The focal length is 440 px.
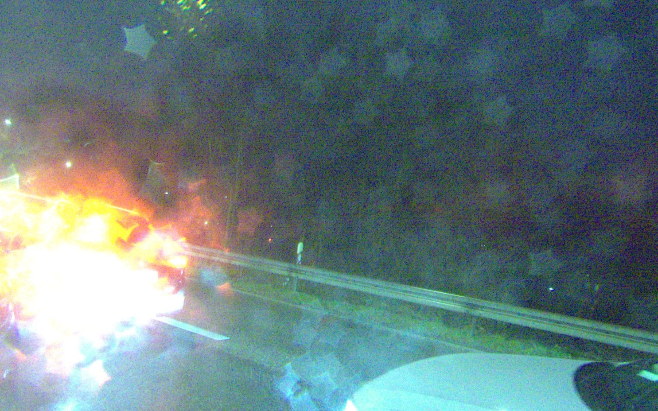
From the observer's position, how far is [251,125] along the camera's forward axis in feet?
50.8

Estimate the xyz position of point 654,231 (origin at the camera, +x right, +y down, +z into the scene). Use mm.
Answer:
(8774, 693, 12012)

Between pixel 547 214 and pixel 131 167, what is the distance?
72.7 ft

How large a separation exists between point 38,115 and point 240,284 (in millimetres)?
32038

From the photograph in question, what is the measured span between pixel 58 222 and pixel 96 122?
41.4 metres

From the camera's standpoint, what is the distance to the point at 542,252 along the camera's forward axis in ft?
81.0

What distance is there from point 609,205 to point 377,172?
21.6 ft

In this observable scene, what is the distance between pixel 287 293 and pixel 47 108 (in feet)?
110

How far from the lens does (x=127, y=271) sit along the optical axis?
454 centimetres

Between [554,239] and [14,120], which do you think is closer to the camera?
[554,239]

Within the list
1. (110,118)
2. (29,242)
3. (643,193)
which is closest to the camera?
(29,242)

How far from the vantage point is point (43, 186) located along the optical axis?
2252 cm

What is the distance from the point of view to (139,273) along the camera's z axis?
4645 millimetres

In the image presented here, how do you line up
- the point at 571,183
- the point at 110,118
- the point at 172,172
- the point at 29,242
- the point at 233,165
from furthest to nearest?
the point at 110,118
the point at 571,183
the point at 172,172
the point at 233,165
the point at 29,242

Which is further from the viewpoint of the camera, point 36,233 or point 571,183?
point 571,183

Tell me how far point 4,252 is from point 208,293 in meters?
5.15

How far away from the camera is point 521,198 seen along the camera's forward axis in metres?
15.3

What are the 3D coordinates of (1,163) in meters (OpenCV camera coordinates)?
(-25.11, -3.12, 33.04)

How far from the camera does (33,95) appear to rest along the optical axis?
34886mm

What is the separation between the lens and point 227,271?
40.8 feet

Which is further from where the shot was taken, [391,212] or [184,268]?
[391,212]

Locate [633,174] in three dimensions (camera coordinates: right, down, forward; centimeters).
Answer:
(925, -89, 1360)

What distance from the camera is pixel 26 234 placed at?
176 inches
